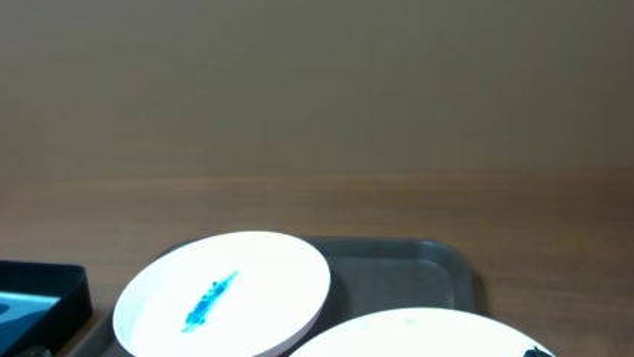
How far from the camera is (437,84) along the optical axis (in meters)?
0.579

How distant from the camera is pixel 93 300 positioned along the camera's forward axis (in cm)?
44.7

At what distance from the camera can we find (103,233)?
576 mm

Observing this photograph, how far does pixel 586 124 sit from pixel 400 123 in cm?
20.6

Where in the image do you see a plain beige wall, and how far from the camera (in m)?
(291, 52), 0.602 m

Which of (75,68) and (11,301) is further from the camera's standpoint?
(75,68)

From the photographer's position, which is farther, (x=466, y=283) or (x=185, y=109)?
(x=185, y=109)

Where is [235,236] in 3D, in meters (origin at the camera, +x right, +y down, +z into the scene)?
(-0.084, 0.060, 0.484)

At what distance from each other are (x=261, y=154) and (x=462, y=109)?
0.886ft

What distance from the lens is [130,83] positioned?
67.4 centimetres

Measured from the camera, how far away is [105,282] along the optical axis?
18.72 inches

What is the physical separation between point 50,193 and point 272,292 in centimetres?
50.1

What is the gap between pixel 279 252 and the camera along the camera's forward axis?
0.454 meters

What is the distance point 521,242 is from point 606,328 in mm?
120

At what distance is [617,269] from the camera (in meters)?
0.400

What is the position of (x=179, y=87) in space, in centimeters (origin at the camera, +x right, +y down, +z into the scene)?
(-19.2, -12.6, 65.8)

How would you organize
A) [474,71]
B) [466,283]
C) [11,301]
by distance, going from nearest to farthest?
[466,283] < [11,301] < [474,71]

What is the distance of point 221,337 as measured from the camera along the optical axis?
1.219ft
